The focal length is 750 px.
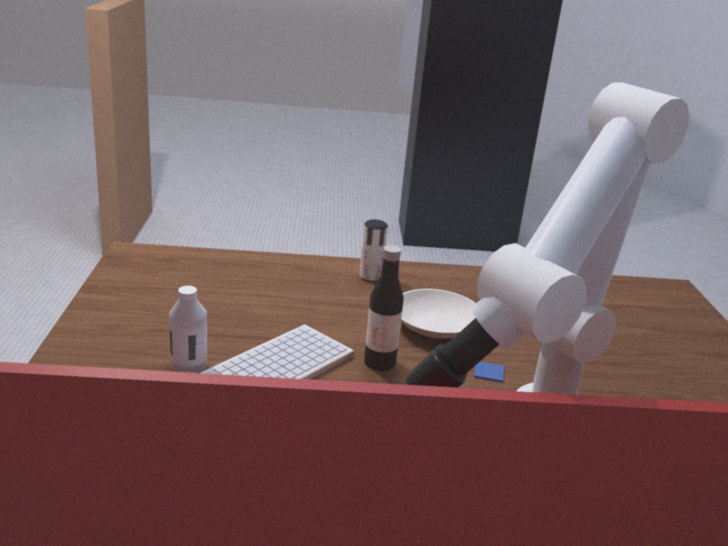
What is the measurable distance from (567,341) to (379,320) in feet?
1.10

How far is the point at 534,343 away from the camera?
151.2 centimetres

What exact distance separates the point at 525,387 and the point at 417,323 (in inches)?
12.13

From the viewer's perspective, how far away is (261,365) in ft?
4.35

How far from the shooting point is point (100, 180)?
2.95 m

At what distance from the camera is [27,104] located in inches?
203.29

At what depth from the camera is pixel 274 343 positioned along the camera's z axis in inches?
54.91

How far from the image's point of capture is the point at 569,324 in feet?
3.14

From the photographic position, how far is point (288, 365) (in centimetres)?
133.2

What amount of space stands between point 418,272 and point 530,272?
845 mm

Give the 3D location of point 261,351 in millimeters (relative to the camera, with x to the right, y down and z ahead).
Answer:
(-187, 142, 1367)

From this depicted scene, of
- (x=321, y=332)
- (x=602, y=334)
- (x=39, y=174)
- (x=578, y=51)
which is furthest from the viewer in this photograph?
(x=578, y=51)

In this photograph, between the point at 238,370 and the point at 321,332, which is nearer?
the point at 238,370

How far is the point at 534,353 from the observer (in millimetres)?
1477

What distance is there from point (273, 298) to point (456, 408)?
2.590 ft

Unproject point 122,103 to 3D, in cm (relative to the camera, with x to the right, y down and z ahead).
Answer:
(-94.6, -66.4, 295.2)

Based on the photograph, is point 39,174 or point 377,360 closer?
point 377,360
